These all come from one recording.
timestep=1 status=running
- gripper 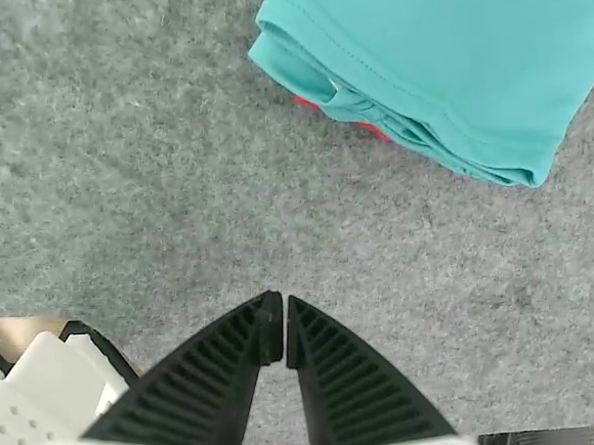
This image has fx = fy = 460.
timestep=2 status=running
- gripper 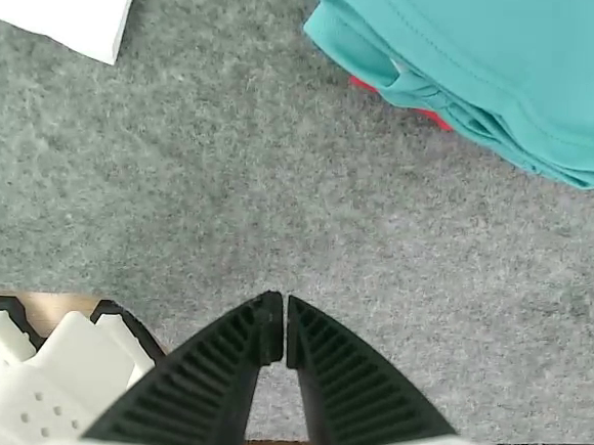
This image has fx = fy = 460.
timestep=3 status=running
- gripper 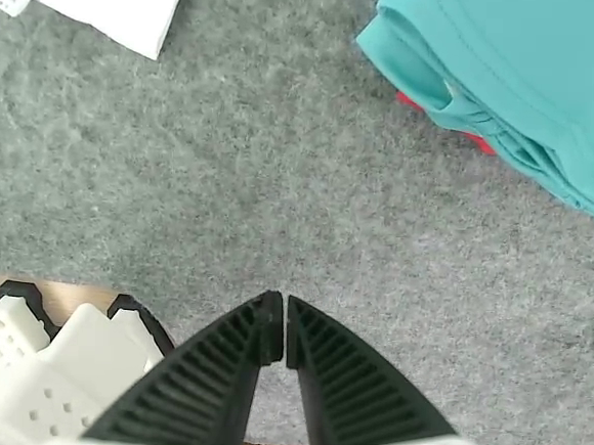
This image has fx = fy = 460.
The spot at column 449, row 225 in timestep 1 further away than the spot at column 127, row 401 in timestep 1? yes
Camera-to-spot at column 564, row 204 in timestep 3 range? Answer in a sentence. The distance from the camera to the spot at column 564, row 204 in timestep 3 is 9.0 inches.
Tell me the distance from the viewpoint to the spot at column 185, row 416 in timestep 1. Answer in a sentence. Measured from the camera, the spot at column 185, row 416 in timestep 1 is 3.4 inches away.
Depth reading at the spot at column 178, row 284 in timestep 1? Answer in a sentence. The spot at column 178, row 284 in timestep 1 has a depth from the camera of 9.9 inches.
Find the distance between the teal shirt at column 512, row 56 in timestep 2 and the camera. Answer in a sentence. Looking through the camera, the teal shirt at column 512, row 56 in timestep 2 is about 6.9 inches away.
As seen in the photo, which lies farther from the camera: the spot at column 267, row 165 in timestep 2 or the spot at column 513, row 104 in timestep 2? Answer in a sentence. From the camera's viewpoint, the farther of the spot at column 267, row 165 in timestep 2 and the spot at column 513, row 104 in timestep 2 is the spot at column 267, row 165 in timestep 2.
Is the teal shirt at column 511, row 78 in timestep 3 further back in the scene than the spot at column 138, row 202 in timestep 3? no
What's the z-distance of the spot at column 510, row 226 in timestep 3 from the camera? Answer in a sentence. The spot at column 510, row 226 in timestep 3 is at a depth of 9.1 inches.
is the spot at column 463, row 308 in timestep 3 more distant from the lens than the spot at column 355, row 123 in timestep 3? yes
